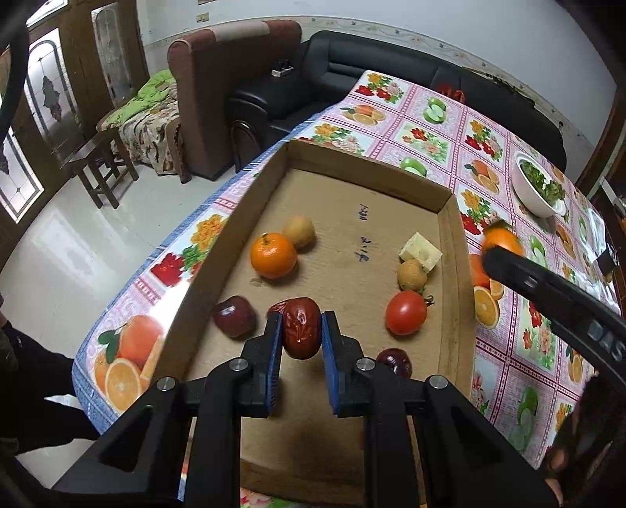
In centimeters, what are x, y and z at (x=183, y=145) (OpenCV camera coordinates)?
(-70.8, -66.9, 121.7)

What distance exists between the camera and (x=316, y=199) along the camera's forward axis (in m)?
0.248

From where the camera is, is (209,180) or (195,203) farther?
(209,180)

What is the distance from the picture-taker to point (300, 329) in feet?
0.365

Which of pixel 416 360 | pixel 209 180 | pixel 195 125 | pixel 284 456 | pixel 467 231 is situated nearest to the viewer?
pixel 284 456

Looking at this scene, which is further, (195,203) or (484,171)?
(195,203)

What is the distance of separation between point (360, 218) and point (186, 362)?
20.4cm

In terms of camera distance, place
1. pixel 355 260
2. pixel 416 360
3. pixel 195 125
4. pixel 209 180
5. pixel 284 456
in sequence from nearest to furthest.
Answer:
pixel 284 456 < pixel 416 360 < pixel 355 260 < pixel 195 125 < pixel 209 180

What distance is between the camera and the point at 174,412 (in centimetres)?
5.5

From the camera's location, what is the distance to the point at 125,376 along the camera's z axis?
5.47 inches

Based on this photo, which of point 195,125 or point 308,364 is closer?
point 308,364

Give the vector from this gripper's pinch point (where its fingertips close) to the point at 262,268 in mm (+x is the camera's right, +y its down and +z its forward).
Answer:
(-28, -26, 46)

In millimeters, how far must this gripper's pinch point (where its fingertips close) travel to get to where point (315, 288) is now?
64

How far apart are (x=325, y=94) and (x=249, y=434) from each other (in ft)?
5.079

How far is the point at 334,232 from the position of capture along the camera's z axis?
0.225 meters

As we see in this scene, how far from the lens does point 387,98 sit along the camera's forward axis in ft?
1.282

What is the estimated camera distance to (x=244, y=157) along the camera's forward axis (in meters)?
1.331

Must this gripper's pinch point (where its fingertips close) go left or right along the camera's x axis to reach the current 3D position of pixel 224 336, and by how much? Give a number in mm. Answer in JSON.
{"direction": "left", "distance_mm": 57}

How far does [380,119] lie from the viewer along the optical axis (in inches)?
14.60

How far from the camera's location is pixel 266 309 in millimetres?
181

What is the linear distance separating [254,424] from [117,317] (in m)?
0.148

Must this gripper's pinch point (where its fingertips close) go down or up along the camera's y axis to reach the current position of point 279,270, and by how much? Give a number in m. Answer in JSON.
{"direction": "up", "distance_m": 0.024}

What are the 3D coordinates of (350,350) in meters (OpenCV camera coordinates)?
(0.020, 0.037, 0.089)

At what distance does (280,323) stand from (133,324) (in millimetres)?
145

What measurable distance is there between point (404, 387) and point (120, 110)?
8.141ft

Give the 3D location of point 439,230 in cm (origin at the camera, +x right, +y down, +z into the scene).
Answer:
(15.8, -2.9, 24.3)

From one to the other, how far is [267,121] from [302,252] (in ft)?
3.628
